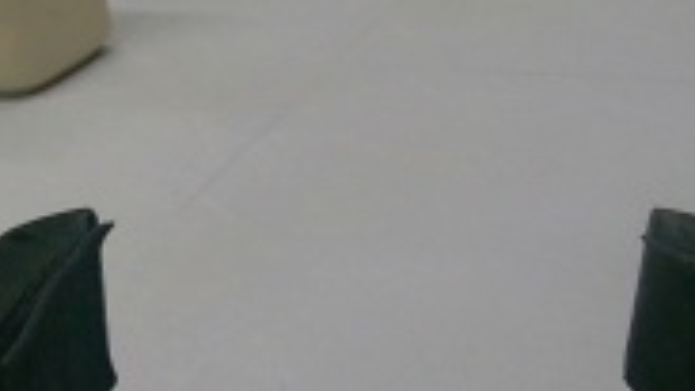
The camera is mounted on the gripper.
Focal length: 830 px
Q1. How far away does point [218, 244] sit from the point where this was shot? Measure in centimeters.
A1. 25.8 cm.

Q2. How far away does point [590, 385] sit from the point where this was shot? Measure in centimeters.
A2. 19.2 cm.

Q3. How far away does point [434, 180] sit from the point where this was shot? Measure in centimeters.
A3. 27.9 cm.

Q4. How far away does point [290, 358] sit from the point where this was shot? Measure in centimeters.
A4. 20.8 cm.

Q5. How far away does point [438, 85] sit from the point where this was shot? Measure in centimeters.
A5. 34.6 cm.

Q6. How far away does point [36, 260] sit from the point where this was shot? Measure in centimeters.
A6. 8.3 cm.

